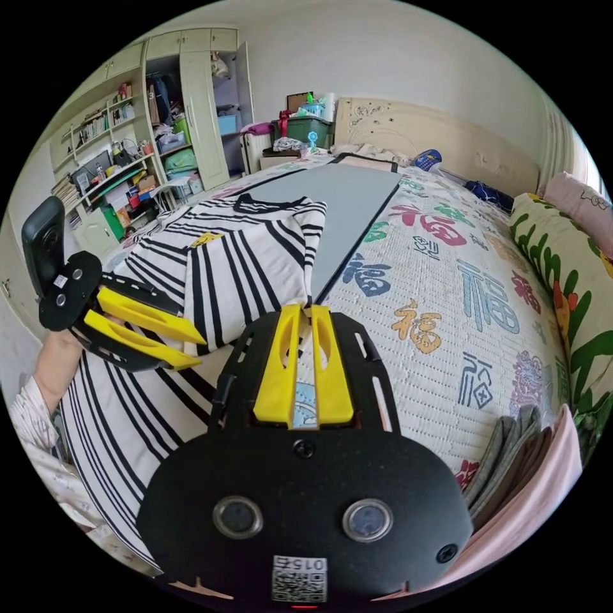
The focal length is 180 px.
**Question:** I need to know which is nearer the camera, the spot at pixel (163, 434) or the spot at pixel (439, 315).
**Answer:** the spot at pixel (163, 434)

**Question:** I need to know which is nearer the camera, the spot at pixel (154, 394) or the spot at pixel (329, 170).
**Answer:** the spot at pixel (154, 394)

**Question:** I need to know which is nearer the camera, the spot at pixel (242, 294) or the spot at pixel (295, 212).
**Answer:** the spot at pixel (242, 294)

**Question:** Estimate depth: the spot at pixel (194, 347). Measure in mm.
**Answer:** 233mm

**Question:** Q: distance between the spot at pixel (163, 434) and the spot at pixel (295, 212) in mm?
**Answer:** 588mm

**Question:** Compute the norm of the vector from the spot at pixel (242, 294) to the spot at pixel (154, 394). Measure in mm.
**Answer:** 222mm

